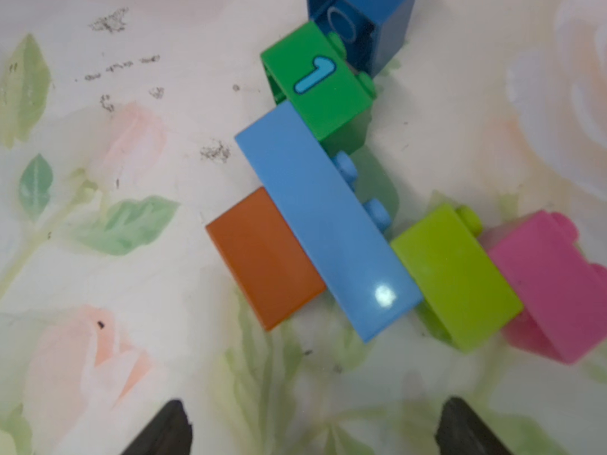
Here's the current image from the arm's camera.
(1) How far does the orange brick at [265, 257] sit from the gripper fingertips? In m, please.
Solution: 0.038 m
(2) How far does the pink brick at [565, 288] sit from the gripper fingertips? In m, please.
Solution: 0.069 m
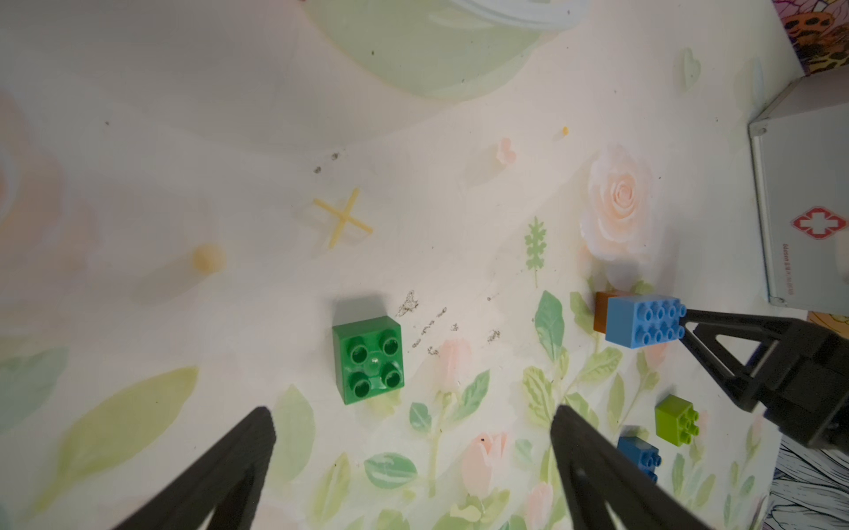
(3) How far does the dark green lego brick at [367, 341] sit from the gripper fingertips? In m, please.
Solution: 0.057 m
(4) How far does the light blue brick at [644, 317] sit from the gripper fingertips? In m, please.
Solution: 0.199 m
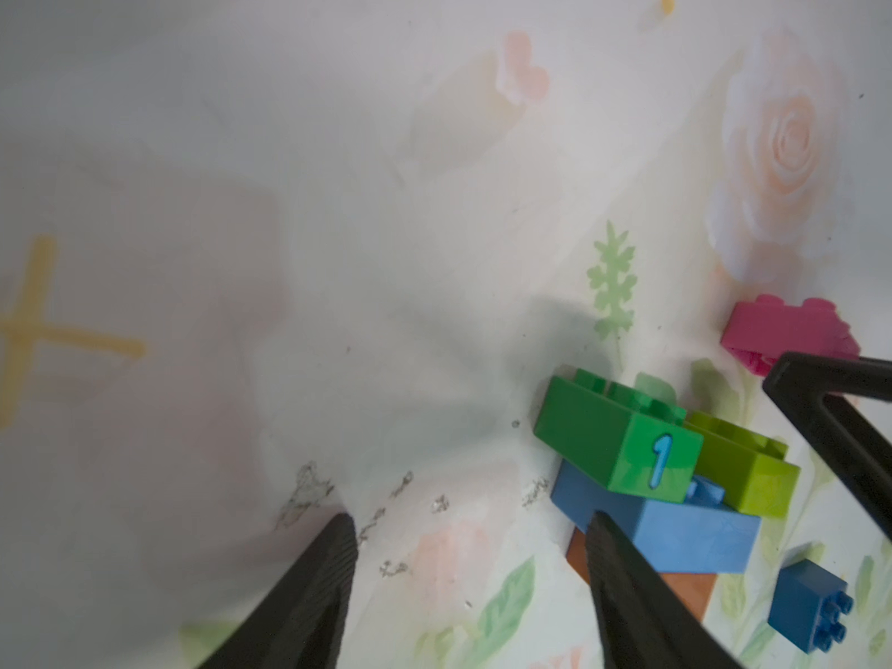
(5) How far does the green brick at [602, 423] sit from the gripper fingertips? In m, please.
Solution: 0.043 m
